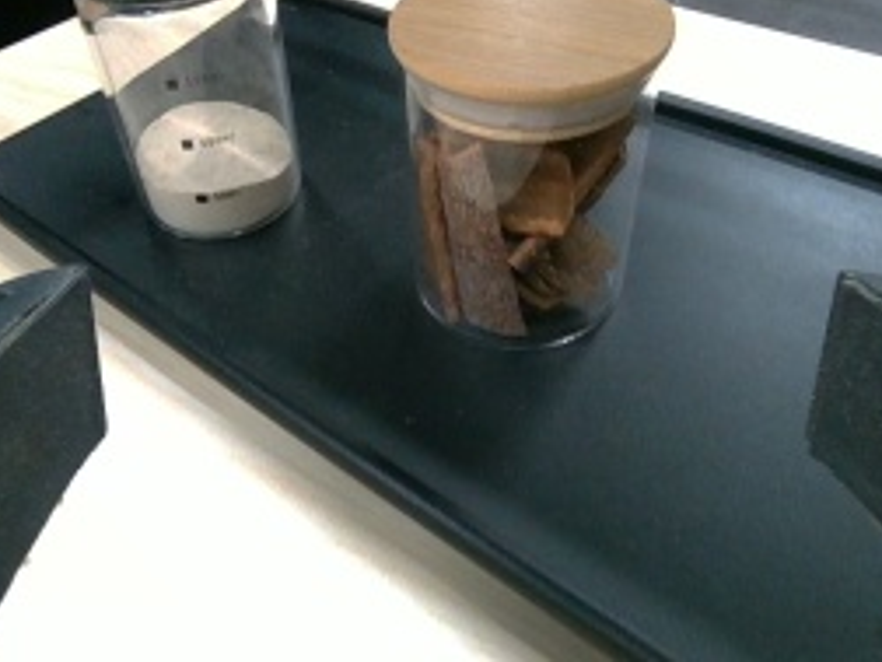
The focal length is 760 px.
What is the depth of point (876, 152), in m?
0.299
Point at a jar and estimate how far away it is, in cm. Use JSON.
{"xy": [526, 40], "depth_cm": 17.3}
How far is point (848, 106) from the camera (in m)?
0.323
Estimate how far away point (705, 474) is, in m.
0.187
